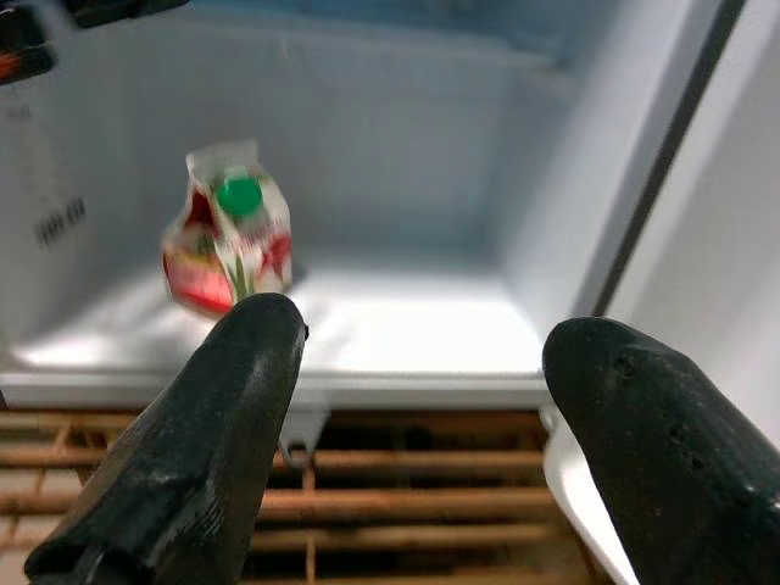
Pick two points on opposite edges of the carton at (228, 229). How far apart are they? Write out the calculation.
True size ~ 8.5 cm
Opposite edges: (163, 235), (291, 224)
Size in the image = sqrt((291 - 163)**2 + (235 - 224)**2) = 128 px
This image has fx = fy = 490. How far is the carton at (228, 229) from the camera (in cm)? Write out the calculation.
Distance from the camera = focal length * true size / size in the image = 490 * 8.5 / 128 = 32.5 cm
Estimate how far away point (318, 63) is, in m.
0.375
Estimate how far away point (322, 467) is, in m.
0.314
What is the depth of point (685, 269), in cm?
19.0
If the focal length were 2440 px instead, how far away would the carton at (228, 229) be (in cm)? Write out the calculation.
Distance from the camera = focal length * true size / size in the image = 2440 * 8.5 / 128 = 162.0 cm
